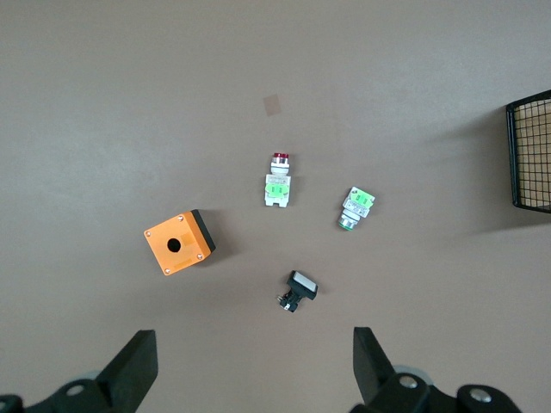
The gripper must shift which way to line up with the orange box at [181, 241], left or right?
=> From what I can see, left.
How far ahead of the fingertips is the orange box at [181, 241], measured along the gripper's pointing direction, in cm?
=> It's 34.1 centimeters.
